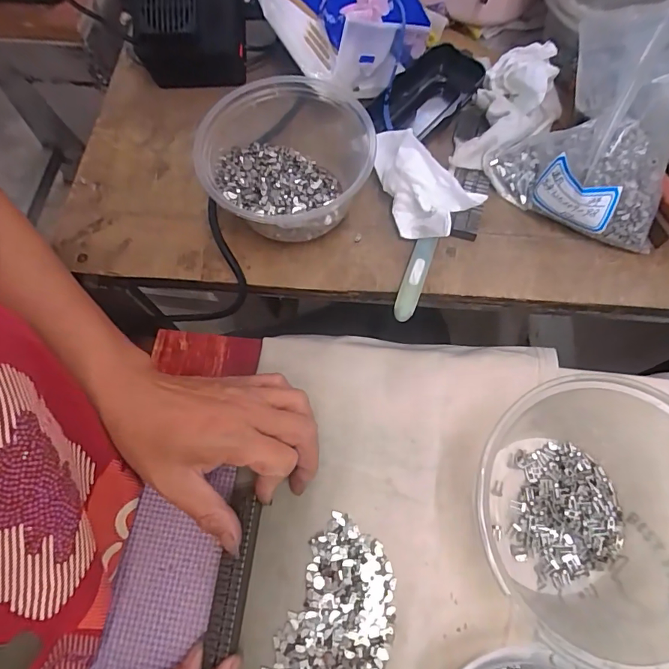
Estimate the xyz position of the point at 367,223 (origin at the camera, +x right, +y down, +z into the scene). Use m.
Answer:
(0.025, -0.082, 0.332)

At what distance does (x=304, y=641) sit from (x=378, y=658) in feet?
0.145

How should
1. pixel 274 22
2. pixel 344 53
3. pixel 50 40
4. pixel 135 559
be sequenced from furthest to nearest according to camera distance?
pixel 50 40
pixel 274 22
pixel 344 53
pixel 135 559

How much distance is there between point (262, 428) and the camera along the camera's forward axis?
0.858ft

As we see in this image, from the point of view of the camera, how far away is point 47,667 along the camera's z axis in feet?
0.742

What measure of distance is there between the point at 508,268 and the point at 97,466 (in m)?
0.291

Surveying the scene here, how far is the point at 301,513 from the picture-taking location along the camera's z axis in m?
0.284

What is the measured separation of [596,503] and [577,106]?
0.276m

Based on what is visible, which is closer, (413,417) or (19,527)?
(19,527)

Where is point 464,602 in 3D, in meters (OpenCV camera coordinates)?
(0.082, 0.169, 0.267)

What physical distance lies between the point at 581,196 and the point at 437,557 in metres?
0.247

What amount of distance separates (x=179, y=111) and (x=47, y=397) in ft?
0.886

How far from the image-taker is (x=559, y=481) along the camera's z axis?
28.6cm

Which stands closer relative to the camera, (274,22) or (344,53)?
(344,53)

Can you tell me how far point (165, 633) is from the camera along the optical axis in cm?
26.7

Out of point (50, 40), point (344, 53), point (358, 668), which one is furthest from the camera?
point (50, 40)

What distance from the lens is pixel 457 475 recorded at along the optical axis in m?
0.291

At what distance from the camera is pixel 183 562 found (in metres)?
0.282

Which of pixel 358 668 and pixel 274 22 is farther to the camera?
pixel 274 22

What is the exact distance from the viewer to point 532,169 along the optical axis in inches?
12.48

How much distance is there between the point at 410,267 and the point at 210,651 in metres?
0.267

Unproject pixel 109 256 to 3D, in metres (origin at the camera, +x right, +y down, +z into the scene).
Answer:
(-0.163, -0.056, 0.334)

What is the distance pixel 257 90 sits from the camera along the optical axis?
0.317 metres
